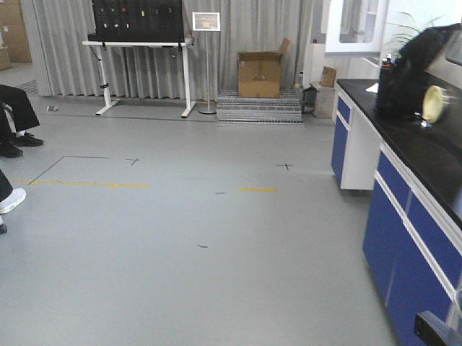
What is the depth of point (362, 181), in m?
2.544
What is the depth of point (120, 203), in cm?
250.8
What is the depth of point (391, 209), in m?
1.489
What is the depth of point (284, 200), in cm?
250.0
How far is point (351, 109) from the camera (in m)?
2.221
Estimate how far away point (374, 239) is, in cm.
169.5
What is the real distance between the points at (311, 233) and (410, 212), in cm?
91.7
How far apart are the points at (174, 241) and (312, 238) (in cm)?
82.3
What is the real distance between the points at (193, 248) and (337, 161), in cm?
116.6
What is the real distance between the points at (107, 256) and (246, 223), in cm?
86.1
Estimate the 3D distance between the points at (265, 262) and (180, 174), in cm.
129.6
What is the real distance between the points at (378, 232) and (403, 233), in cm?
26.7
